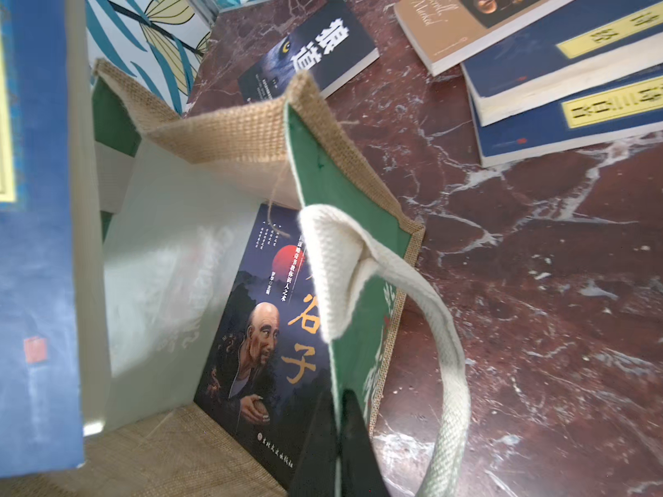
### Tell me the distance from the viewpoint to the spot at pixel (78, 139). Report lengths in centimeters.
Looks like 9 cm.

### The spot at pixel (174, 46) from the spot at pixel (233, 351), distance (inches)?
Approximately 25 in.

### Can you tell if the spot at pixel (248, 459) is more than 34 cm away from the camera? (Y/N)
N

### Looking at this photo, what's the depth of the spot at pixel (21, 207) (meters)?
It's about 0.08 m away.

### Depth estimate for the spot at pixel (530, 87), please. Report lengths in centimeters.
Approximately 26 cm.

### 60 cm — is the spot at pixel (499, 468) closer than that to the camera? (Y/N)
Y

